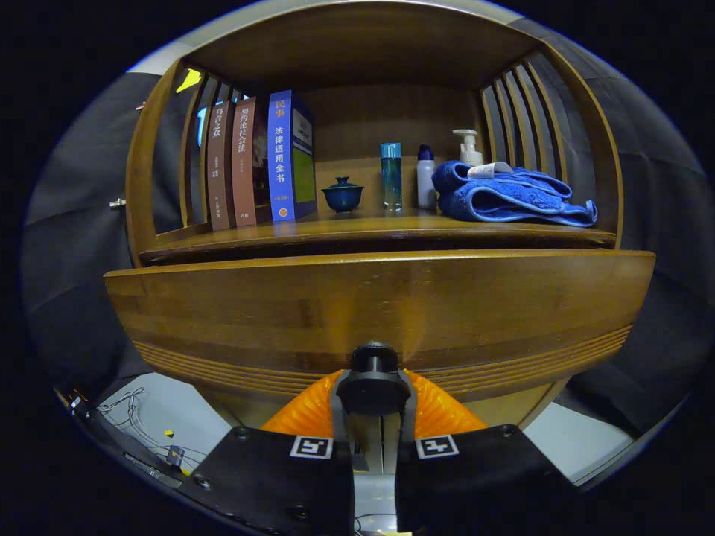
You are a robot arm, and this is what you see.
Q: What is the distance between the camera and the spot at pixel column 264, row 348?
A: That's 14.9 cm.
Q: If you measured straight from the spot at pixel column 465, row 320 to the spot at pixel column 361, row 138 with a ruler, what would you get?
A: I'd say 50.9 cm.
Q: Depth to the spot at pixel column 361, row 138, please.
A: Approximately 47.5 cm.
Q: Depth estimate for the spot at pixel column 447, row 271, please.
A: Somewhere near 12.5 cm.
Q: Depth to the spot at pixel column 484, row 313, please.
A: Looks like 13.1 cm.
